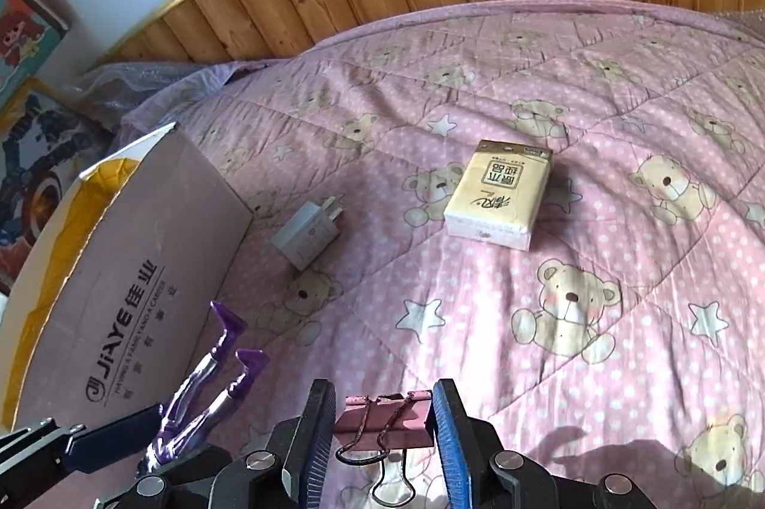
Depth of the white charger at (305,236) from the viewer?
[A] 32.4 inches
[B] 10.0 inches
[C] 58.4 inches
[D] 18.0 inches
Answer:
[B]
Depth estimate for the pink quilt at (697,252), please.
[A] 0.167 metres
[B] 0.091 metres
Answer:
[A]
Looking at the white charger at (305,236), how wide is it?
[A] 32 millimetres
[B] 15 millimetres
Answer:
[A]
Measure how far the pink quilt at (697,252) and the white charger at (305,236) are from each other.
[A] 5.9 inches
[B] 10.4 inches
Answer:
[B]
